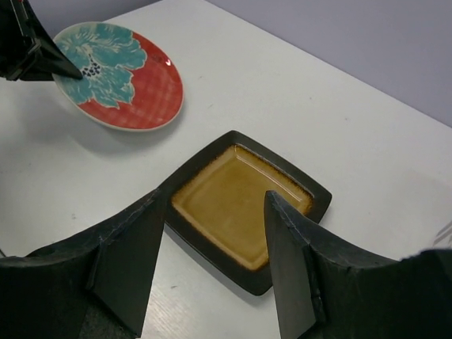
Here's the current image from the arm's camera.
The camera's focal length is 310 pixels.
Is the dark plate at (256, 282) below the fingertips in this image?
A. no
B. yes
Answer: B
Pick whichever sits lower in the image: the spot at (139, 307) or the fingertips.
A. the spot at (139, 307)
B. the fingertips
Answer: A
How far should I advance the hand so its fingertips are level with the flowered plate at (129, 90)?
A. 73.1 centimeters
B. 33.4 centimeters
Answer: B
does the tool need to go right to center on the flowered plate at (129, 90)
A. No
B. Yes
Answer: A
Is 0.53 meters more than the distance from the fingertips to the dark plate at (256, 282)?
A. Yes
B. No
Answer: A
